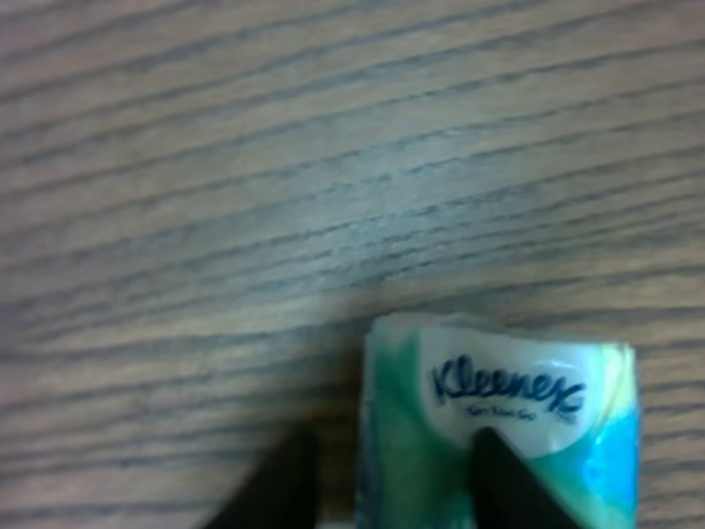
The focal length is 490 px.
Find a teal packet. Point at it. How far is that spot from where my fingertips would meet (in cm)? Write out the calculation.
Where the fingertips would meet: at (406, 451), depth ≈ 9.5 cm
Teal packet: at (464, 376), depth ≈ 8.8 cm
Ahead = object depth - fingertip depth = 8.8 - 9.5 = -0.7 cm
Right of the fingertips ≈ 1.0 cm
Down from the fingertips ≈ -1.6 cm
Straight-line distance = √(ahead² + right² + down²) = √((-0.7)² + 1.0² + (-1.6)²) = 2.0 cm
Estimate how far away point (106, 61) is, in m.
0.118
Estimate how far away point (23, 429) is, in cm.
11.0
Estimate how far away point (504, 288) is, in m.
0.115
